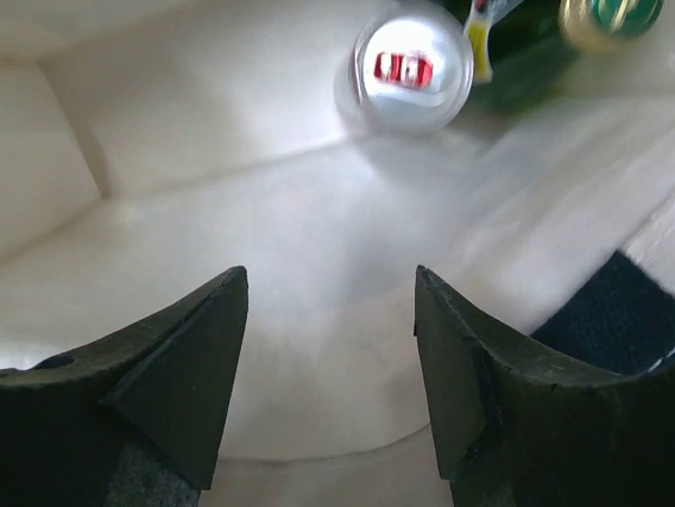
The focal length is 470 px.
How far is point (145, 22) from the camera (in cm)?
30.3
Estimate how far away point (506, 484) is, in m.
0.07
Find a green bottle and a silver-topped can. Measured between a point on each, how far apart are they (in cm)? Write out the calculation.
Green bottle: at (530, 30), depth ~ 19.0 cm
Silver-topped can: at (405, 77), depth ~ 19.8 cm
Gap across the image ~ 5.3 cm
Depth gap = 19.8 - 19.0 = 0.8 cm
Total distance = sqrt(gap across the image**2 + depth gap**2) = sqrt(5.3**2 + 0.8**2) = 5.4 cm
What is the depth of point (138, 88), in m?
0.31
